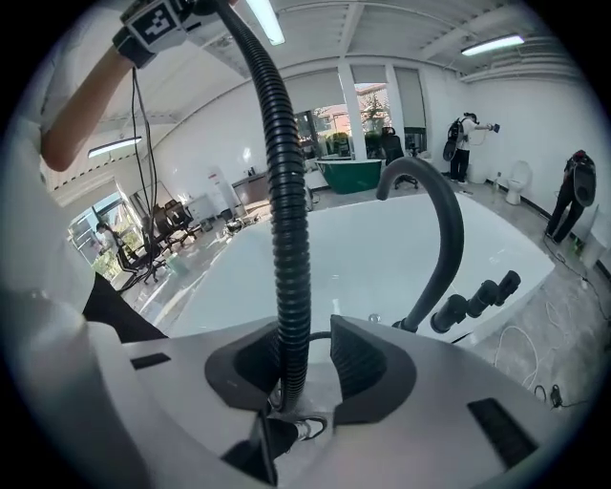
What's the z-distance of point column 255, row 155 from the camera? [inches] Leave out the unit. 107.8
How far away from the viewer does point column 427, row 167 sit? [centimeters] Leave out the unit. 12.2
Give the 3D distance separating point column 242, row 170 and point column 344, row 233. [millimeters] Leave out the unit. 3187
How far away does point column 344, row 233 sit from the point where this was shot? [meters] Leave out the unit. 0.839
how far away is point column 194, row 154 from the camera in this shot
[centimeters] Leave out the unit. 262.1
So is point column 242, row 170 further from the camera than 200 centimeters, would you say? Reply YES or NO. YES.
